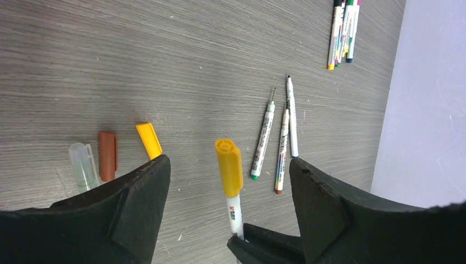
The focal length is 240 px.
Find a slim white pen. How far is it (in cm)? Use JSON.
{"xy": [283, 135], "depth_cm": 34.4}
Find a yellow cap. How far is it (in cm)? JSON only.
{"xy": [228, 153], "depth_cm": 13.3}
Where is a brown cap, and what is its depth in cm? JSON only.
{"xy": [107, 137], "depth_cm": 19.1}
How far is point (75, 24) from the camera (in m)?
0.173
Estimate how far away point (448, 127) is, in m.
0.547
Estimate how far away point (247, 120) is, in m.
0.302
